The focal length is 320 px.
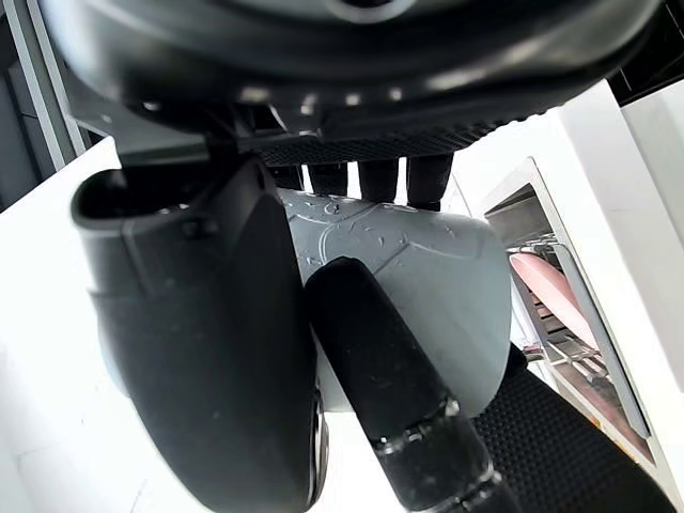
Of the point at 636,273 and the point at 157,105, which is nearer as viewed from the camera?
the point at 157,105

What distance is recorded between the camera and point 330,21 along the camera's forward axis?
1.55 inches

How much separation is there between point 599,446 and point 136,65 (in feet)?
0.406

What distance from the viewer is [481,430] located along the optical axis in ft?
0.275

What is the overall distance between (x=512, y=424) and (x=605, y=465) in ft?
0.070

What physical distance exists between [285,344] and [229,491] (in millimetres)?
29

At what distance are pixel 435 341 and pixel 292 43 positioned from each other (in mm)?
82

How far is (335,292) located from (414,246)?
0.038 metres

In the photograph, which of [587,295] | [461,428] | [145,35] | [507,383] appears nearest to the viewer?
[145,35]

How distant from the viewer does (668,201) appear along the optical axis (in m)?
0.238

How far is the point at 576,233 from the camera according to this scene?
0.982 feet

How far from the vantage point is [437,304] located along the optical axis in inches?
3.89

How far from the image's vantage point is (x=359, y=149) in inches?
3.13

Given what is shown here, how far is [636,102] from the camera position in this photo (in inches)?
9.87

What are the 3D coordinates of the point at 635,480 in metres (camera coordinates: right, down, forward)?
(0.069, 0.053, 0.075)

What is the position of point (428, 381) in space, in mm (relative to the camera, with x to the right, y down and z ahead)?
(17, 25, 67)

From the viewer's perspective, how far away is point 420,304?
0.099m

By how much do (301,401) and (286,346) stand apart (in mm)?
15

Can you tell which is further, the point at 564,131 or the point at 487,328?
the point at 564,131

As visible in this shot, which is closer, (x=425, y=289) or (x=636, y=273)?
(x=425, y=289)

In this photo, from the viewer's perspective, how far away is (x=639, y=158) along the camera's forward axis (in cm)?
23.6

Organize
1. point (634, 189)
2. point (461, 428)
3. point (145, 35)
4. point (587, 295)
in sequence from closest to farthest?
point (145, 35)
point (461, 428)
point (634, 189)
point (587, 295)

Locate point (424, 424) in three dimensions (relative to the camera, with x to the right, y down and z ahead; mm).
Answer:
(15, 32, 63)
